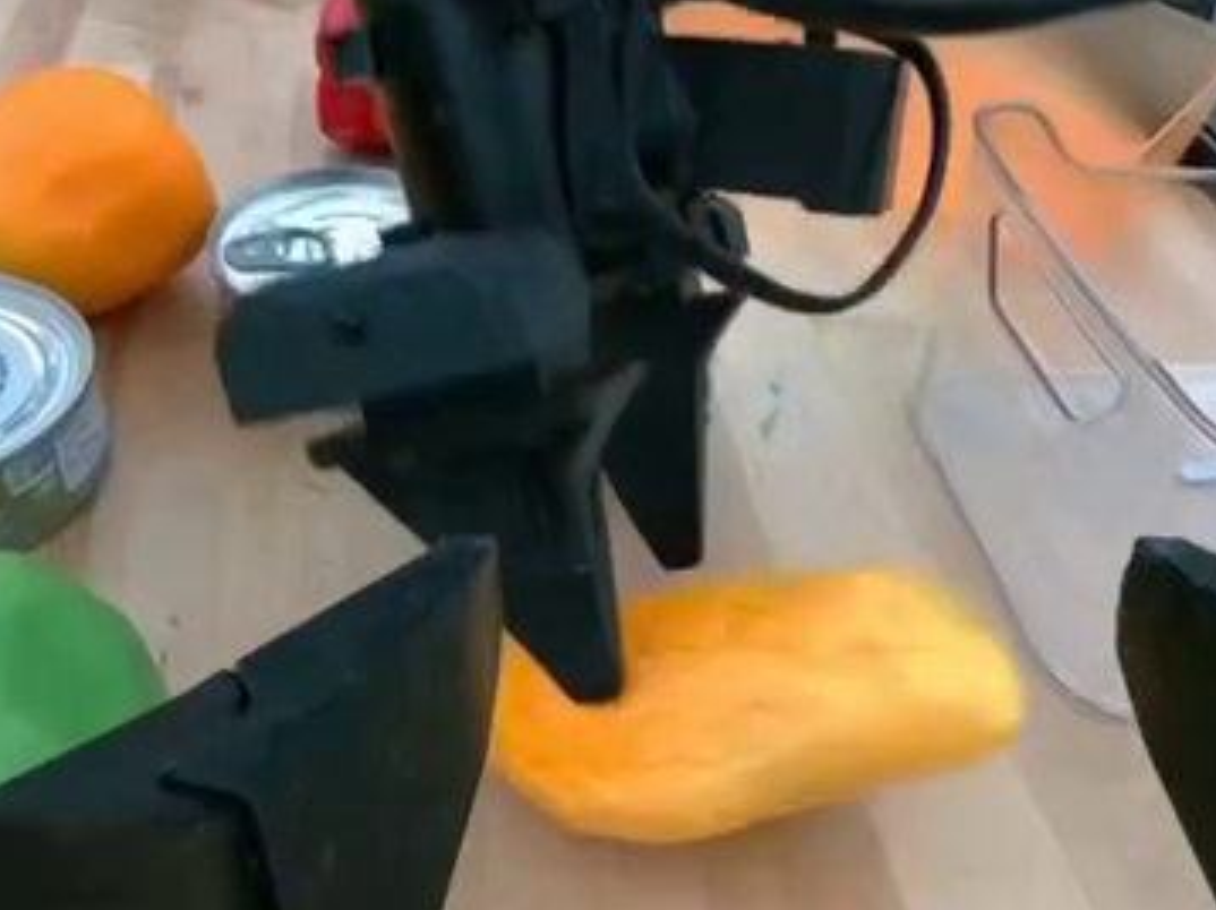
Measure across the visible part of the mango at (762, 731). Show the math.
Physical size ≈ 5.3 cm
Endpoints: (718, 581), (787, 816)
Apparent size = √((787 − 718)² + (816 − 581)²) = 245 px
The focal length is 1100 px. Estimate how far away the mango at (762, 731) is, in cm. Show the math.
Distance = focal length × physical size / apparent size = 1100 × 5.3 / 245 = 23.8 cm
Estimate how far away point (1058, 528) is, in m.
0.356
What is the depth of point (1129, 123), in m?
0.587
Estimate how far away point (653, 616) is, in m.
0.247
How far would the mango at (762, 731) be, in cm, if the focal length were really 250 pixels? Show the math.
Distance = focal length × physical size / apparent size = 250 × 5.3 / 245 = 5.4 cm
